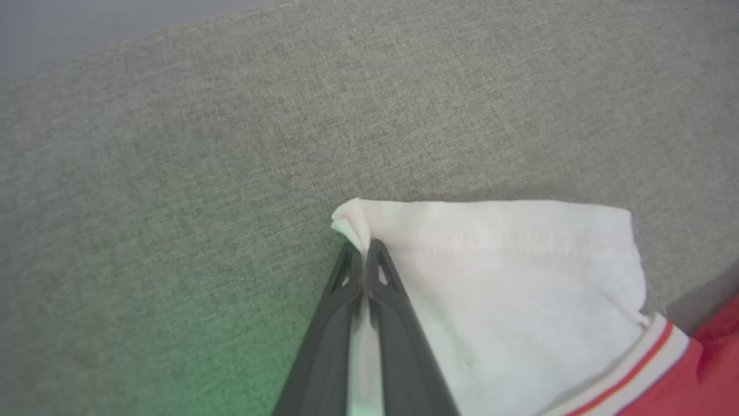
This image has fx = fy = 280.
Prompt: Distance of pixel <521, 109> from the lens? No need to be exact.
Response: 0.12 m.

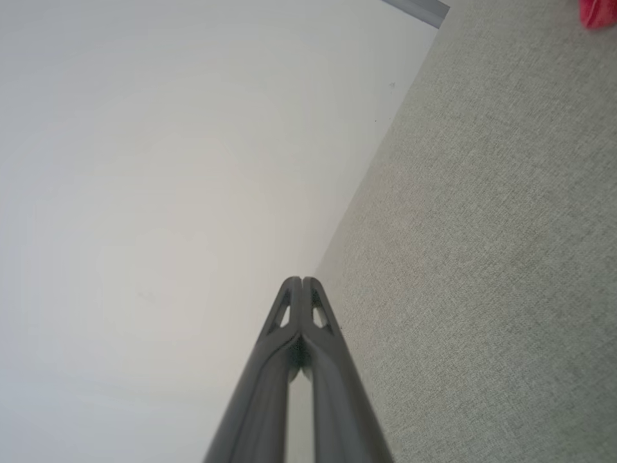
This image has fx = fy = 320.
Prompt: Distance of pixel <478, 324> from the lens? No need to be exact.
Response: 0.19 m.

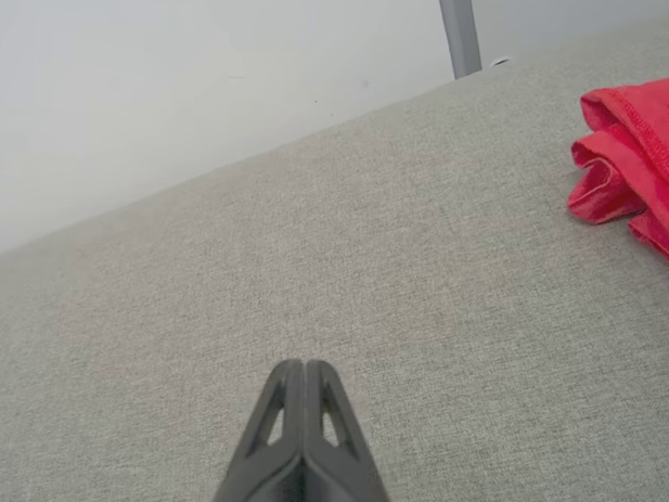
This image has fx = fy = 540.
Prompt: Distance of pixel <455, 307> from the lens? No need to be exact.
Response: 0.26 m.

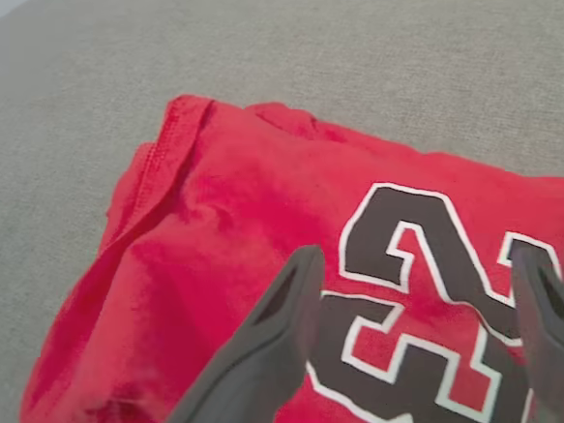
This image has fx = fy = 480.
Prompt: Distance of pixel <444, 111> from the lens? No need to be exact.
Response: 0.25 m.

